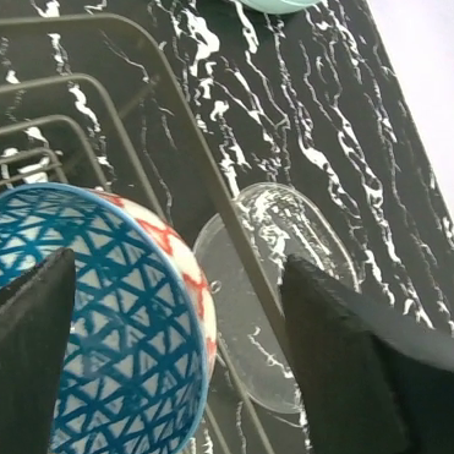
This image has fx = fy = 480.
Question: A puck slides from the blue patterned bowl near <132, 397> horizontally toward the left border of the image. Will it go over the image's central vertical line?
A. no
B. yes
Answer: A

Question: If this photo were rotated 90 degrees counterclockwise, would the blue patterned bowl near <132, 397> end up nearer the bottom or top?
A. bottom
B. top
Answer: A

